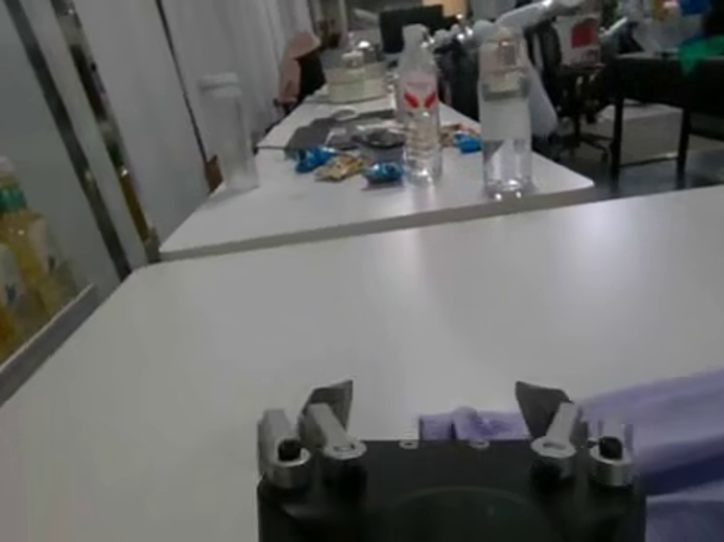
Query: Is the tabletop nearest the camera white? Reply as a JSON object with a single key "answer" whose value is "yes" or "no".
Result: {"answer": "yes"}
Query: Estimate the distance from the camera to the desk at [376, 296].
Result: approximately 0.443 metres
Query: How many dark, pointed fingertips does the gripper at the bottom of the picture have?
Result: The gripper has two dark, pointed fingertips.
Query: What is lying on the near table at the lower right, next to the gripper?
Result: A light purple cloth
Query: Which one is more distant from the lens: the spot at pixel [392, 174] or the spot at pixel [535, 109]?
Result: the spot at pixel [535, 109]
Query: i need the depth for the spot at pixel [154, 430]
Result: approximately 0.323 metres
